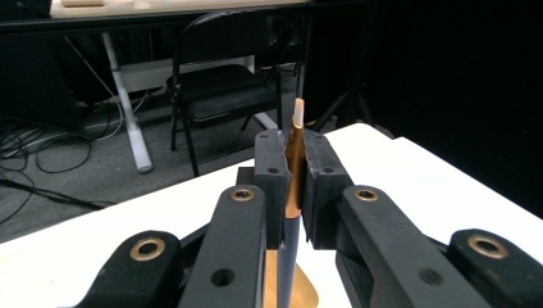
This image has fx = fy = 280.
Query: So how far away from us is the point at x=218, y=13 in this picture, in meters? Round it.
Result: 0.84 meters
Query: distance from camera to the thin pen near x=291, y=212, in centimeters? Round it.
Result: 10 centimeters
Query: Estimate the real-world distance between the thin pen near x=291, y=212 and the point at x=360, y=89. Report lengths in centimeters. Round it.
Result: 135 centimeters
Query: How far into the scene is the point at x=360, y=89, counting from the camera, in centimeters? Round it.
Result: 134 centimeters
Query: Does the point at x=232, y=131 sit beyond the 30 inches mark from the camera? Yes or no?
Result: yes
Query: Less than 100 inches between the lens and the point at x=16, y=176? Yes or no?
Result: yes
